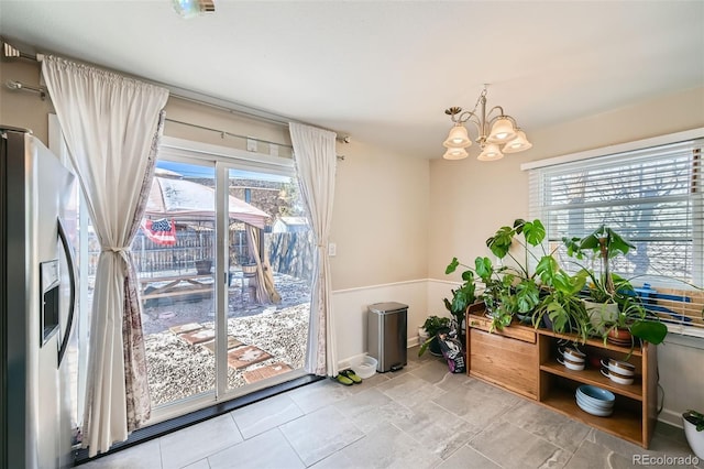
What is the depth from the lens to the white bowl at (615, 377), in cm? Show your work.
Edges: (600, 371), (633, 382)
Actual size across the line of sight ≈ 25.8 cm
Size in the image = √((633 - 600)² + (382 - 371)²) = 35 px
Focal length ≈ 280 px
Depth = focal length · actual size / size in the image = 280 · 25.8 / 35 = 206.4 cm
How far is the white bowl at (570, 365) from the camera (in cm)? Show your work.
Edges: (556, 360), (584, 367)
Actual size across the line of sight ≈ 24.1 cm
Size in the image = √((584 - 556)² + (367 - 360)²) = 29 px
Depth = focal length · actual size / size in the image = 280 · 24.1 / 29 = 232.7 cm
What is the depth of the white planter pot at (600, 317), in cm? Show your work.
Edges: (586, 312), (619, 312)
Actual size across the line of sight ≈ 24.9 cm
Size in the image = 619 - 586 = 33 px
Depth = focal length · actual size / size in the image = 280 · 24.9 / 33 = 211.3 cm
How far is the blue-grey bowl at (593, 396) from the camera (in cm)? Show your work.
Edges: (575, 393), (615, 399)
Actual size across the line of sight ≈ 32.7 cm
Size in the image = √((615 - 575)² + (399 - 393)²) = 40 px
Depth = focal length · actual size / size in the image = 280 · 32.7 / 40 = 228.9 cm
